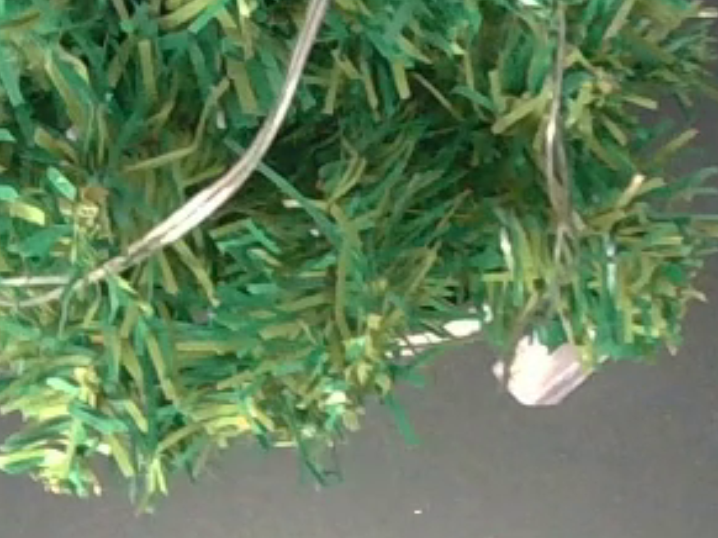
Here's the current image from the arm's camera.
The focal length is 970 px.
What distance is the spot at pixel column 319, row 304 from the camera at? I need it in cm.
16.7
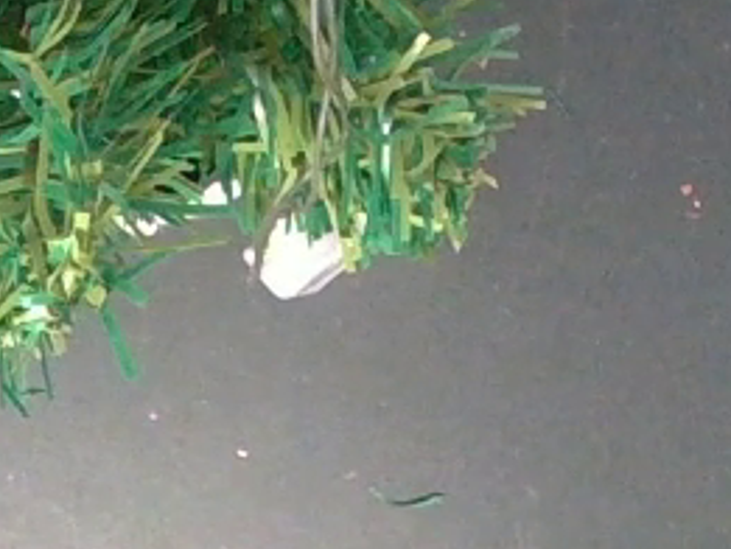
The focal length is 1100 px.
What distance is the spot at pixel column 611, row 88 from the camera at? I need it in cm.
36.4
